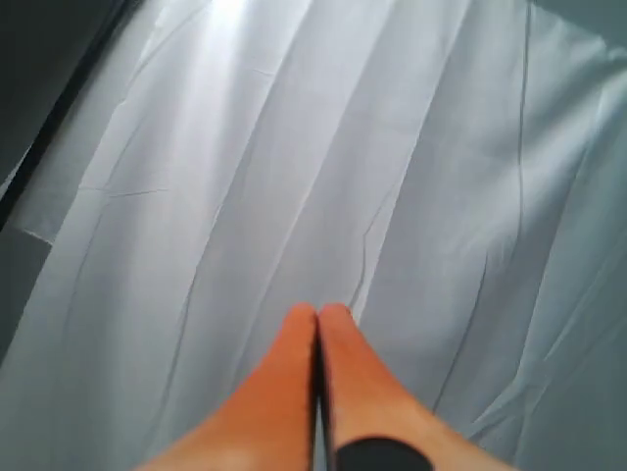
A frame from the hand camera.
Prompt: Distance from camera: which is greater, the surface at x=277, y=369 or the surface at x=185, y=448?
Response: the surface at x=277, y=369

